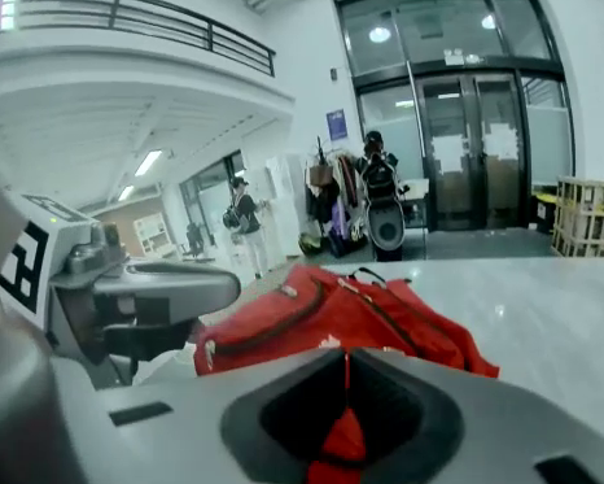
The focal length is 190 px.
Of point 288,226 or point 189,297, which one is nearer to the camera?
point 189,297

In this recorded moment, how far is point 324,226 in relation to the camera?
305.1 cm

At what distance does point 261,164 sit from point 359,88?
7.300 feet

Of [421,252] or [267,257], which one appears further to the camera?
[267,257]

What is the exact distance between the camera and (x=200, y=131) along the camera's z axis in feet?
11.141

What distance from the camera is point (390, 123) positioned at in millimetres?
2617

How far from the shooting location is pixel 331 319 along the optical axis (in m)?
0.291

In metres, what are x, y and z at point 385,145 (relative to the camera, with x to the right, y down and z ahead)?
(1.274, -1.567, 2.773)

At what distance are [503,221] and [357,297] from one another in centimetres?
348.9

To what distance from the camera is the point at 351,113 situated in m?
2.586

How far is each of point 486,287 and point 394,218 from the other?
56.98 inches

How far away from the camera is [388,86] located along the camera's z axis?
2417 mm

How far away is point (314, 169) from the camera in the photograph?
8.663ft

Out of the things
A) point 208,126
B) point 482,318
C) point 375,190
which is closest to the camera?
point 482,318

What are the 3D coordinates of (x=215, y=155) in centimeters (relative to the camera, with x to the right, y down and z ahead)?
(-207.3, -201.7, 442.6)

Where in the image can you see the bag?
(341, 310)

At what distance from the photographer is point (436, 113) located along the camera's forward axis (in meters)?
2.186

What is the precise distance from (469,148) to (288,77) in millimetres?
3186
